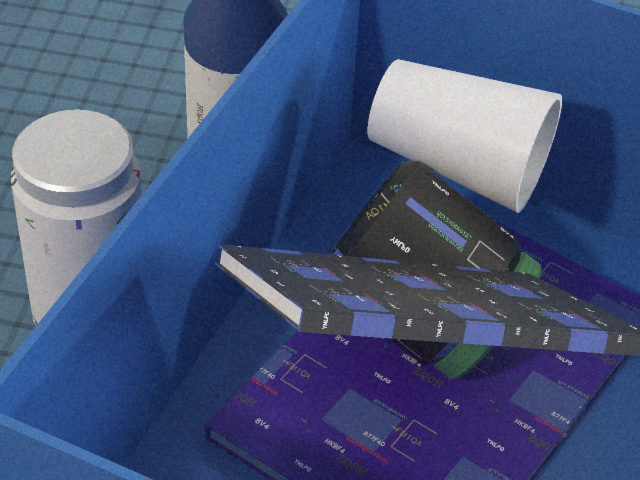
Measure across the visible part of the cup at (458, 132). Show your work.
Actual span ≈ 5.7 cm
Edges: (443, 175), (479, 77)
Span in the image = sqrt((479 - 443)^2 + (175 - 77)^2) = 104 px
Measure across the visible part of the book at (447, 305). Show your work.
Actual span ≈ 18.2 cm
Edges: (243, 286), (627, 322)
Span in the image = sqrt((627 - 243)^2 + (322 - 286)^2) = 386 px
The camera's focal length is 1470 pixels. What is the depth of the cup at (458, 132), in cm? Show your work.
Distance = focal length * actual span / span in the image = 1470 * 5.7 / 104 = 80.6 cm
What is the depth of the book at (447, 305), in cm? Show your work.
Distance = focal length * actual span / span in the image = 1470 * 18.2 / 386 = 69.3 cm
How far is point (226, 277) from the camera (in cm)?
85.3
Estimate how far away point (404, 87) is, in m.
0.807
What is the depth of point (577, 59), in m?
0.862
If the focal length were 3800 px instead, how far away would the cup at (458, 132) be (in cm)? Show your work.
Distance = focal length * actual span / span in the image = 3800 * 5.7 / 104 = 208.3 cm
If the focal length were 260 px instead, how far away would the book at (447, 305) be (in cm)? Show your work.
Distance = focal length * actual span / span in the image = 260 * 18.2 / 386 = 12.3 cm
